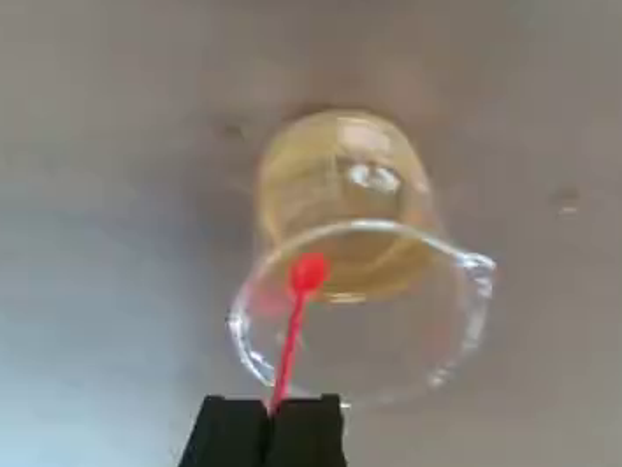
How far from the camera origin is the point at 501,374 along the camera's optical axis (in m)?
0.355

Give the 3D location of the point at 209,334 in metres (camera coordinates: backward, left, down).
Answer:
(-0.337, 0.050, 0.050)

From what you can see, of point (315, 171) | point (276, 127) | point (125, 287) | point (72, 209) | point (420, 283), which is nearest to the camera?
point (315, 171)

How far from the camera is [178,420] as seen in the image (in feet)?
1.213

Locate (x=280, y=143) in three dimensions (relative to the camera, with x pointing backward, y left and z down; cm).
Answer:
(-26.8, 1.2, -3.6)

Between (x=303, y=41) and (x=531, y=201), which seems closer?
(x=303, y=41)

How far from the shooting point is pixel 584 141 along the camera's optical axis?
0.924 feet

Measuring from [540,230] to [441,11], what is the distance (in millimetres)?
112

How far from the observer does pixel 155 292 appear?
0.322 metres

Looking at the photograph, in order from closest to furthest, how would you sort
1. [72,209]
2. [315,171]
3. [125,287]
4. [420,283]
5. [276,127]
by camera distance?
1. [315,171]
2. [420,283]
3. [276,127]
4. [72,209]
5. [125,287]

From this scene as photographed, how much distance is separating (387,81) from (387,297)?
85 mm

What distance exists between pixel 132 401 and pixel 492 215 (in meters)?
0.208

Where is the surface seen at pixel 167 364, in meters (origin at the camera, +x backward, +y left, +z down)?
(-0.347, 0.073, 0.066)

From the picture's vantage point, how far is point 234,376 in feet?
1.155

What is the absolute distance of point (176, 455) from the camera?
1.262 feet

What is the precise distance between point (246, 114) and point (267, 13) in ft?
0.138

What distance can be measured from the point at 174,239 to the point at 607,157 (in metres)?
0.191

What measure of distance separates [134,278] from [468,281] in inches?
6.58

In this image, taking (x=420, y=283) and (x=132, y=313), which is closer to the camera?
(x=420, y=283)

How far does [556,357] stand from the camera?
34.9cm

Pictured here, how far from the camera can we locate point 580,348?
1.134ft

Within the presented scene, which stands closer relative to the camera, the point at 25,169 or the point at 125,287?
the point at 25,169

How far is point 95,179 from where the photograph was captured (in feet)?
0.946
